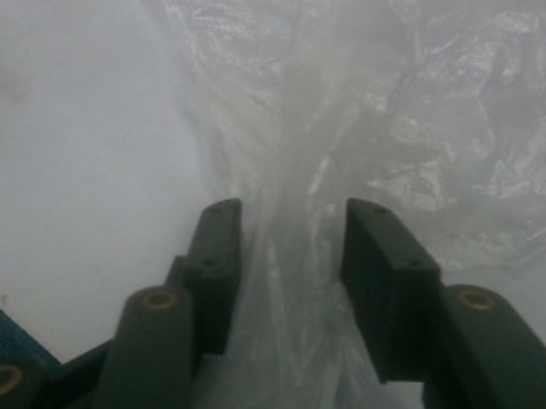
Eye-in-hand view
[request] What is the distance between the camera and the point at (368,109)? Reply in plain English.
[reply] Its depth is about 12.0cm.
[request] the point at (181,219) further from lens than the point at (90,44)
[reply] No
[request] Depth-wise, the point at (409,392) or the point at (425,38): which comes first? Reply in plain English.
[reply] the point at (409,392)
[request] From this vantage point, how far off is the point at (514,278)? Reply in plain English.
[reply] 10.4cm.
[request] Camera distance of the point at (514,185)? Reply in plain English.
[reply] The point at (514,185) sits about 11.3cm away.
